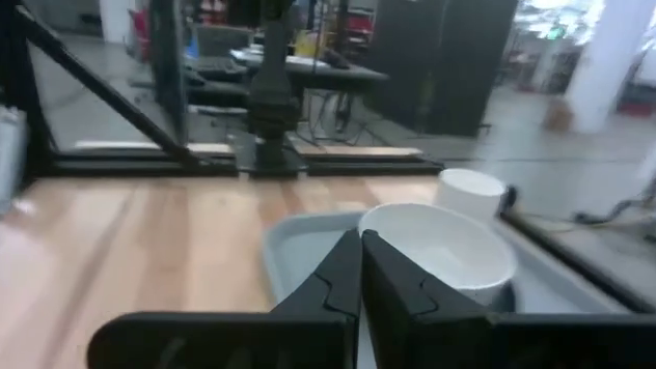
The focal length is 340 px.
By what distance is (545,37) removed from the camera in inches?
163.78

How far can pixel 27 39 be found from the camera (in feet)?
1.46

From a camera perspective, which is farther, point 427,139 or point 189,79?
point 427,139

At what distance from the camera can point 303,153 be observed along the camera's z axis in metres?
0.69

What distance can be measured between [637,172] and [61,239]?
5042mm

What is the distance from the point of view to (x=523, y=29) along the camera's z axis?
420.4 centimetres

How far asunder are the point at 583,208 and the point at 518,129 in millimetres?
2010

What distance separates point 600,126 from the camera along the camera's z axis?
4184 millimetres

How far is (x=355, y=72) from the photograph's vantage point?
45.02 inches

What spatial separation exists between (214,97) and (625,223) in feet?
10.64

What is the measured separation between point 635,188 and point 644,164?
618mm

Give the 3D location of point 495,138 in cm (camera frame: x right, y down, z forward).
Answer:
(205.9, -56.8, 413.8)

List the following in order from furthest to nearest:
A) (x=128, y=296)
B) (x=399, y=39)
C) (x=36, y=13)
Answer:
(x=399, y=39) → (x=36, y=13) → (x=128, y=296)

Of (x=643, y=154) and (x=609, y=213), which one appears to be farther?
(x=643, y=154)

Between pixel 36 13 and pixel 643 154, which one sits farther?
pixel 643 154

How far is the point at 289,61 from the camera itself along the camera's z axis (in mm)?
1056

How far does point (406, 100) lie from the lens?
3924mm

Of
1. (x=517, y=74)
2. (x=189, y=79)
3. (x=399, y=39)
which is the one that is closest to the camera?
(x=189, y=79)

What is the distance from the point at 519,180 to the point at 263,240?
3411 mm

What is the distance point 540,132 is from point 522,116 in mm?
355

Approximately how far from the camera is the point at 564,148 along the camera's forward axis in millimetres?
4068

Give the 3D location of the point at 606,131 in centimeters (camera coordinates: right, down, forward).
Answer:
(345.8, -66.4, 415.8)

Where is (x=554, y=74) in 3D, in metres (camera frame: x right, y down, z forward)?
(2.872, -1.401, 4.246)
